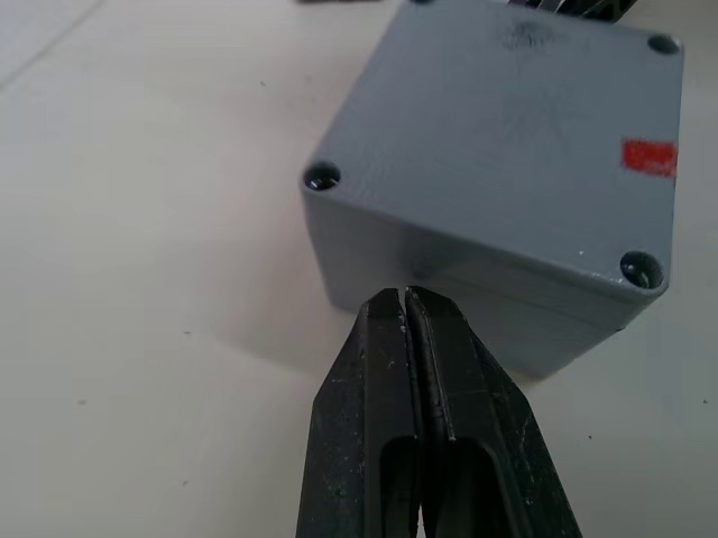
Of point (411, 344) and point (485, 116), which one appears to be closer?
point (411, 344)

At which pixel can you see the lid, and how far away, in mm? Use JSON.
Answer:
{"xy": [527, 113], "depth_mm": 99}

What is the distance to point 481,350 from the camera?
2.92 inches

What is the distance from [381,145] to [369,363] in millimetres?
49

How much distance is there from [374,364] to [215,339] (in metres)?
0.085

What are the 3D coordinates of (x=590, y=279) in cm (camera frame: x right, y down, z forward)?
(4.1, 0.2, 7.8)

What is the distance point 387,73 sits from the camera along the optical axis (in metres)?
0.106

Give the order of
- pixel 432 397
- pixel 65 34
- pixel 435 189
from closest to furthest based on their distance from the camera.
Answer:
pixel 432 397
pixel 435 189
pixel 65 34

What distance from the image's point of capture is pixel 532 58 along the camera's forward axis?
4.24 inches

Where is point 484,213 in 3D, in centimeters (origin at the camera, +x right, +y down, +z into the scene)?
(2.4, -1.0, 8.5)

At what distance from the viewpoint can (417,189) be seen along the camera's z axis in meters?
0.088

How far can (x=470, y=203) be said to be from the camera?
86 mm

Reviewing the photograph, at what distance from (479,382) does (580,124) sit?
0.066 metres

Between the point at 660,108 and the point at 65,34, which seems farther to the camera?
the point at 65,34

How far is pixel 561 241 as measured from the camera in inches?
3.20

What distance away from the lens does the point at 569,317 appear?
0.296 feet

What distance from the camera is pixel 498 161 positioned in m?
0.091
